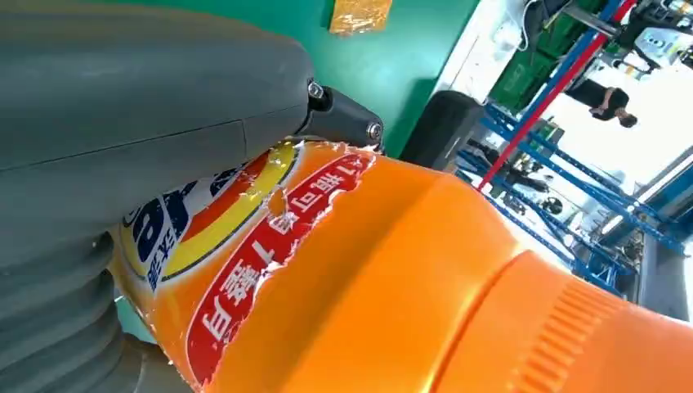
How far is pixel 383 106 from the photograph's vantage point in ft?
2.124

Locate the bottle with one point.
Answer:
[408, 269]
